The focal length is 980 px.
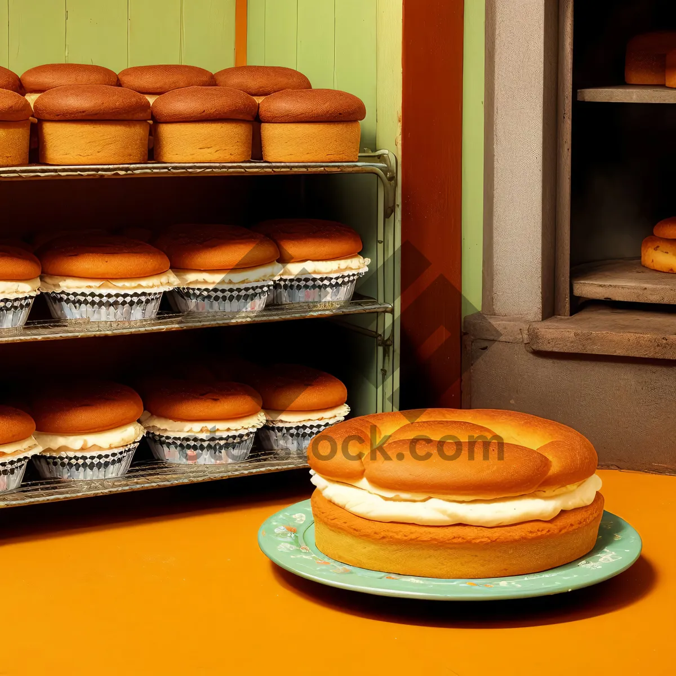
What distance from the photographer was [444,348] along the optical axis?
9.11 ft

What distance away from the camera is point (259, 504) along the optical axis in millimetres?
2354

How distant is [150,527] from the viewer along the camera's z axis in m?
2.20

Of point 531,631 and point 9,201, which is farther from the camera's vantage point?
point 9,201

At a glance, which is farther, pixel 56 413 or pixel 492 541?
pixel 56 413

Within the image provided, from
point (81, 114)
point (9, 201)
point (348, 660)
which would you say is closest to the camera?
point (348, 660)

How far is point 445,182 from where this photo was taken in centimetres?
266

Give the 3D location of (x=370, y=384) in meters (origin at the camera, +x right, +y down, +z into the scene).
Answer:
(0.09, 0.12, 2.53)

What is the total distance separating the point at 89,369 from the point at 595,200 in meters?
1.63

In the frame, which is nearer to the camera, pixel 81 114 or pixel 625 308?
pixel 81 114

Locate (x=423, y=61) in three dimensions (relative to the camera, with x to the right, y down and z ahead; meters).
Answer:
(0.22, -0.71, 2.51)

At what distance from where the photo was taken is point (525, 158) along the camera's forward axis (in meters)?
2.62

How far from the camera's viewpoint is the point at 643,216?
319 cm

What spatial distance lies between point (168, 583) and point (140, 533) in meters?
0.32

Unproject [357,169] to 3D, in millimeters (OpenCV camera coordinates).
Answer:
(47, -394, 2283)

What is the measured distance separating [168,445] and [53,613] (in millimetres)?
615

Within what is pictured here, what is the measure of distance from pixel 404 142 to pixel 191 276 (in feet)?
2.22

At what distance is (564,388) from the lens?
8.57 feet

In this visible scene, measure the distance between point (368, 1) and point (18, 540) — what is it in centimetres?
157

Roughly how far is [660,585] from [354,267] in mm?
1024

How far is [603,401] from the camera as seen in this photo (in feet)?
8.42

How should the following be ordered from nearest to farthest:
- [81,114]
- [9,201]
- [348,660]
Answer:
[348,660] < [81,114] < [9,201]

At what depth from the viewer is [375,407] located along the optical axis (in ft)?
8.28
